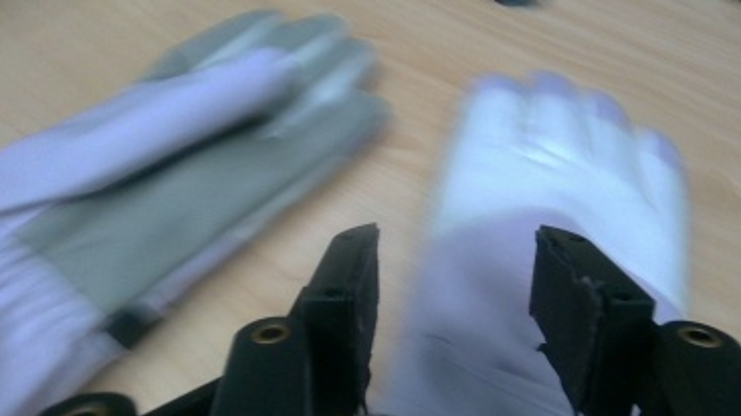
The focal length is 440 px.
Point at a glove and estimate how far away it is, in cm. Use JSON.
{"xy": [132, 194], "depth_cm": 17.8}
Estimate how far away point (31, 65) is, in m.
0.248
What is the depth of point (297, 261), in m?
0.196
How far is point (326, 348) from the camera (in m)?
0.076
